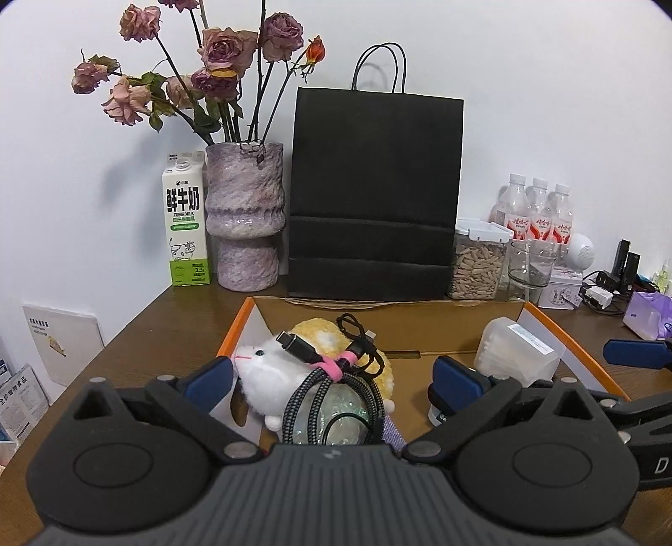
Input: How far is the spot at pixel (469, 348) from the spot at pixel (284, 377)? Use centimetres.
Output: 25.7 cm.
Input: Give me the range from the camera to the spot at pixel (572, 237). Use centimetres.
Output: 53.8 cm.
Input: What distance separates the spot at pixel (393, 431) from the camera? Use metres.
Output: 0.241 m.
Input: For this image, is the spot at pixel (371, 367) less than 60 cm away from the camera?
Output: Yes.
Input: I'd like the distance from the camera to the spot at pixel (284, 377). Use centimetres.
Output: 19.4 cm.
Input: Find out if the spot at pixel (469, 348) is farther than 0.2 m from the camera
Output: Yes.
